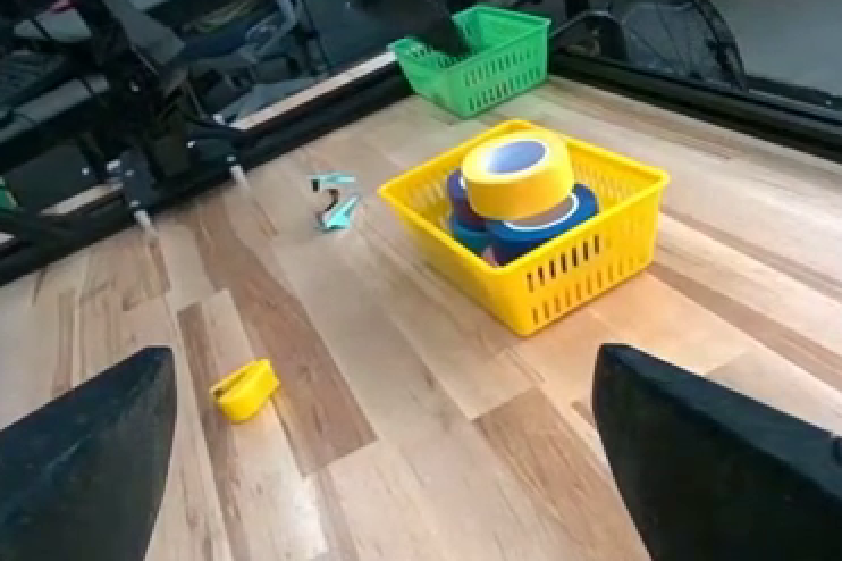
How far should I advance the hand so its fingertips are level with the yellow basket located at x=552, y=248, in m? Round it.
0.25
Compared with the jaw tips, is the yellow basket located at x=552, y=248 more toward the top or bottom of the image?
top
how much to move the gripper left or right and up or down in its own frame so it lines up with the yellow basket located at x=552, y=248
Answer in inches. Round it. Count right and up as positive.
(4, -3)
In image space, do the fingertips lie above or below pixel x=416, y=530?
above
